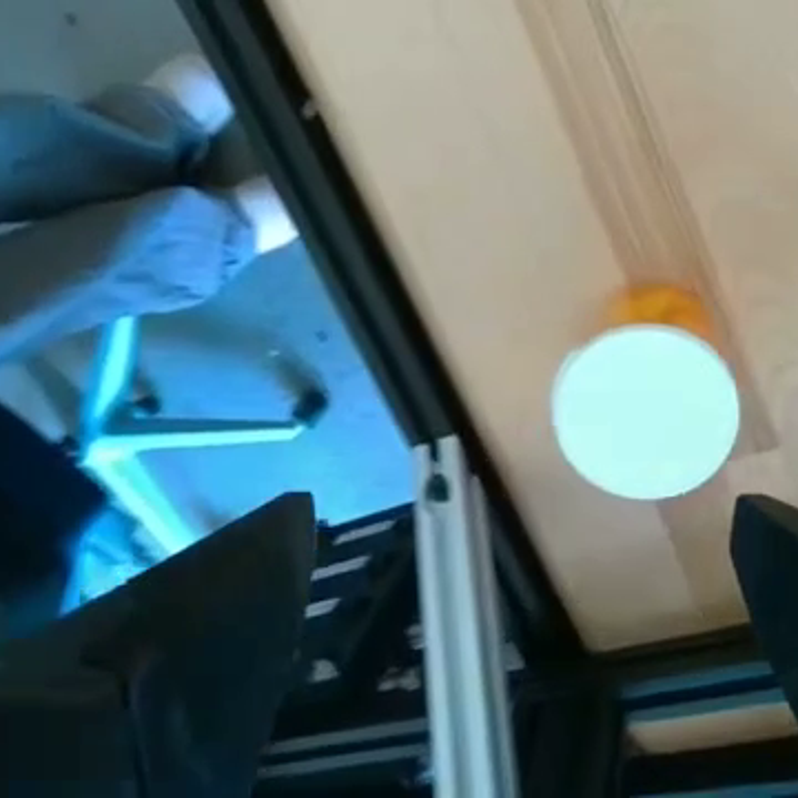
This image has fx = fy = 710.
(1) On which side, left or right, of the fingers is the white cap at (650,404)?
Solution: right
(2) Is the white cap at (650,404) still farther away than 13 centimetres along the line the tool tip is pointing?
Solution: no
